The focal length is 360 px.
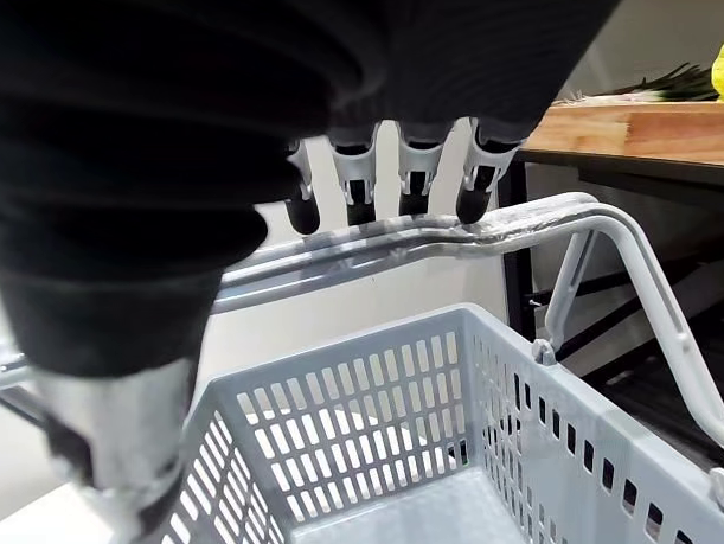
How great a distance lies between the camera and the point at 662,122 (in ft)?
1.37

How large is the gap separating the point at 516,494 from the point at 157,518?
299mm

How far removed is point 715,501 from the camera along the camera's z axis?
0.403ft

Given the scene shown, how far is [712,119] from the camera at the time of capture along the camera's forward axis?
1.214 ft

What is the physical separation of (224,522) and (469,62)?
323mm

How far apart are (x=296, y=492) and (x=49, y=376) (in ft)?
1.12

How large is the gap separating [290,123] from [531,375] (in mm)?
230

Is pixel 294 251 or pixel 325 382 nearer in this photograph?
pixel 294 251

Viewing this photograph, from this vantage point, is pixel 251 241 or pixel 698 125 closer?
pixel 251 241

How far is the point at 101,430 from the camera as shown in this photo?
70mm

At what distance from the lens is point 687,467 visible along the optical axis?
0.14 meters

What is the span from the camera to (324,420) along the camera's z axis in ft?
1.10

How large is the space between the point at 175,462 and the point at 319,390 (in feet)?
0.81

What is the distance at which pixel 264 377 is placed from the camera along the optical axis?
1.018 ft

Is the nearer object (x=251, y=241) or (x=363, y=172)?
(x=251, y=241)

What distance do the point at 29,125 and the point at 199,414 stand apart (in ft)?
0.96

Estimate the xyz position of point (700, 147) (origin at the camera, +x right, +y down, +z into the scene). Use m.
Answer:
(0.365, -0.134, 0.388)

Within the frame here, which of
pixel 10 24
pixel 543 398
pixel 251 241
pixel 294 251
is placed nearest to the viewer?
pixel 10 24

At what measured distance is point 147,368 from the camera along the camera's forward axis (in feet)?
0.22

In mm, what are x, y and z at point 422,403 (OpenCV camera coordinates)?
(54, 117, 316)

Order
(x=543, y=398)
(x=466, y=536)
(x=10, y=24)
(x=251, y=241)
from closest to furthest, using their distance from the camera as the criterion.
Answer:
(x=10, y=24) < (x=251, y=241) < (x=543, y=398) < (x=466, y=536)

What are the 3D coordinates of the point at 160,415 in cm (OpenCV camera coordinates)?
(-4.3, 3.0, 7.4)

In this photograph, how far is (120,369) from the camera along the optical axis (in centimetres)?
6.4
